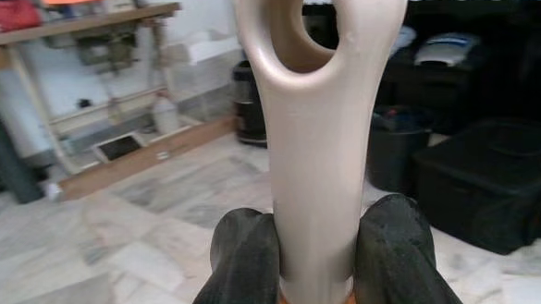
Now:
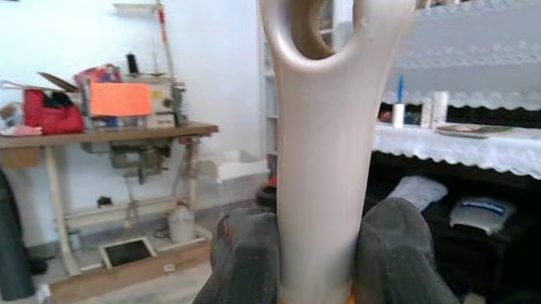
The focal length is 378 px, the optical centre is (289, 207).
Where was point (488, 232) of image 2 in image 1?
[451, 64]
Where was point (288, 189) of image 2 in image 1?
moved
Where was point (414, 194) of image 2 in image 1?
hidden
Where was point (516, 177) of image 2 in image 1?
[476, 3]
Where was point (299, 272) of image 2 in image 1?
moved
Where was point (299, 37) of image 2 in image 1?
on the gripper
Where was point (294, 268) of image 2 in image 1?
moved
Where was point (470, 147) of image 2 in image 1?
out of view
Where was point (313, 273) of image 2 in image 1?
moved
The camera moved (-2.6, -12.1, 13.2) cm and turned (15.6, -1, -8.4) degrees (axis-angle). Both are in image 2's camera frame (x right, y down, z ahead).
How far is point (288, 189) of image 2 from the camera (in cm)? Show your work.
Match in image 1: it moved, so can't triangulate
Estimated depth: about 8.4 cm
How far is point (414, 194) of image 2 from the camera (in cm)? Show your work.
Match in image 1: hidden, so can't triangulate
Estimated depth: about 141.8 cm
